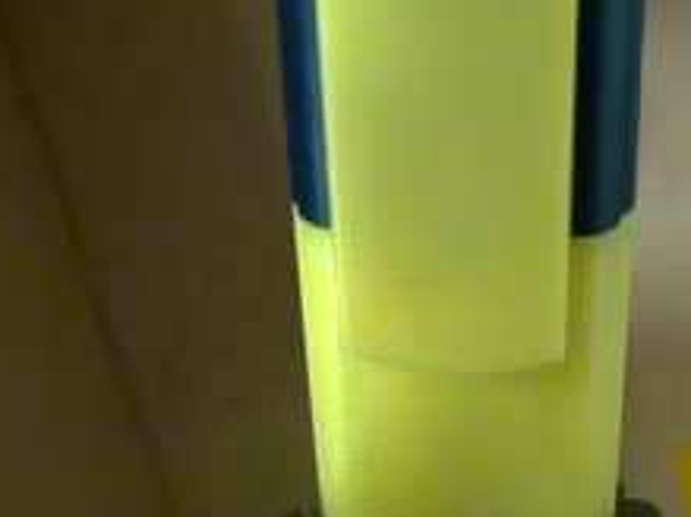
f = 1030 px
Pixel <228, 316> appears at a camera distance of 8.0 inches.
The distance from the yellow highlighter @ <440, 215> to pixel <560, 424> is 0.7 inches.
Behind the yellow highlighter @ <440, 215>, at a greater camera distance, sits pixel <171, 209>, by 5.1 inches.
